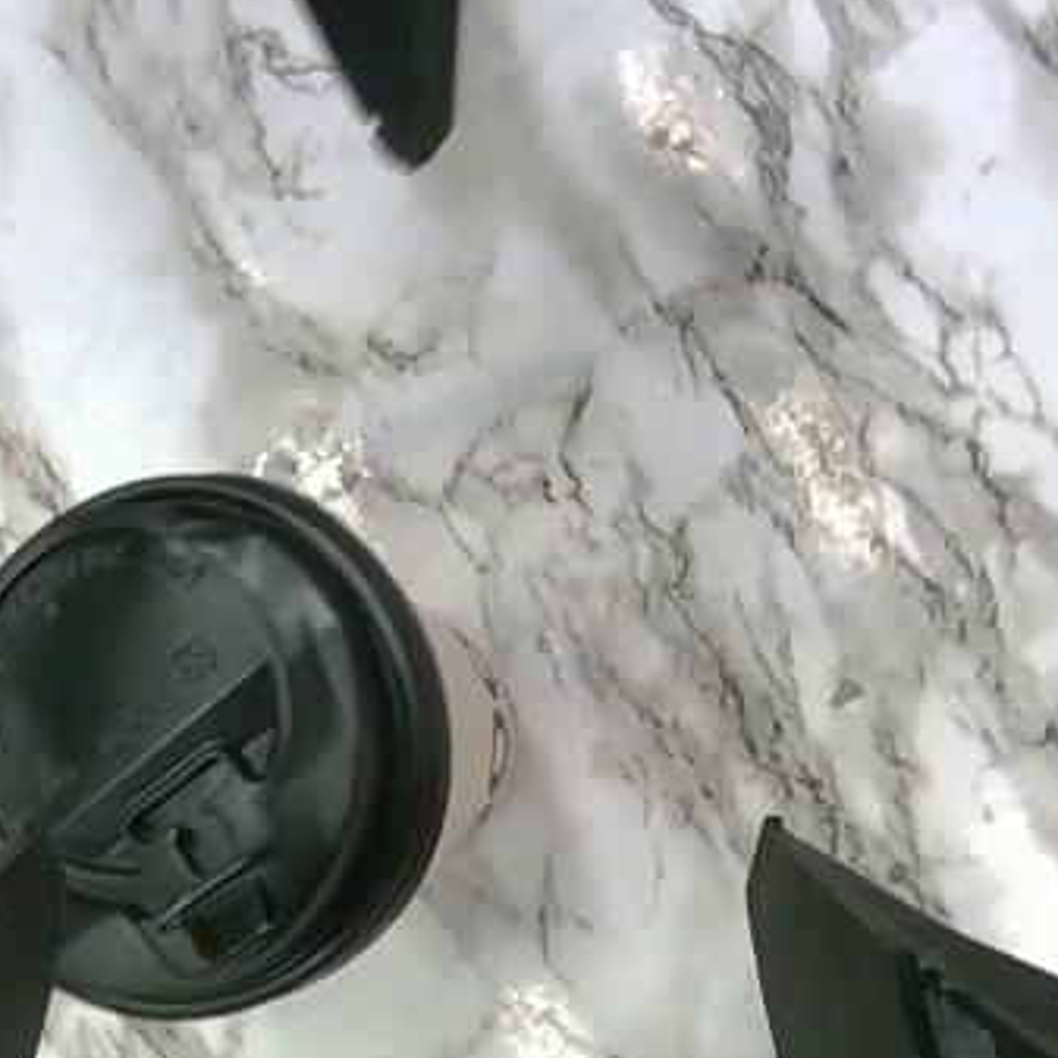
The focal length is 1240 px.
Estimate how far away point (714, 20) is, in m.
0.286
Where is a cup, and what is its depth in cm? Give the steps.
Position in the image: (196, 685)
Edges: (3, 569), (385, 924)
Size in pixels = sqrt((385 - 3)**2 + (924 - 569)**2) = 521 px
Physical size ~ 8.4 cm
Distance from the camera = focal length * physical size / size in pixels = 1240 * 8.4 / 521 = 20.0 cm
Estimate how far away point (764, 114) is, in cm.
28.2
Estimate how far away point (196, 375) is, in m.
0.326
